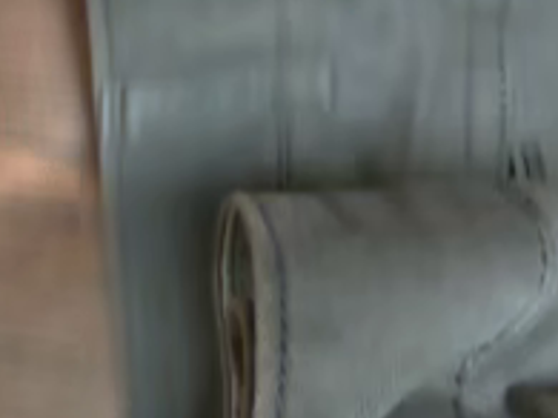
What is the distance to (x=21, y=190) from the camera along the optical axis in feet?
0.63

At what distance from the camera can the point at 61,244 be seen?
196 mm

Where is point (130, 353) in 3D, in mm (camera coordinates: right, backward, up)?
(-32, -201, -31)

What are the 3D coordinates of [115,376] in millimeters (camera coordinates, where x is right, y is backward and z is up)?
(-35, -202, -36)

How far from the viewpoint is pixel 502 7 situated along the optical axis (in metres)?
0.20

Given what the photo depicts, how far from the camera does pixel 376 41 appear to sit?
0.649 ft

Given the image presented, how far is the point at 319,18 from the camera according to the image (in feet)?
0.64

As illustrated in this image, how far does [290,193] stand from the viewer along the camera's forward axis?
199mm

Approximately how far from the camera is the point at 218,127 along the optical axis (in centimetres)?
19.5

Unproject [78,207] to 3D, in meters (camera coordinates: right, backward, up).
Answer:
(-0.042, -0.195, 0.000)

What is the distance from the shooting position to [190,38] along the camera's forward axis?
19.1 cm

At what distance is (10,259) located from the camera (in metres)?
0.19
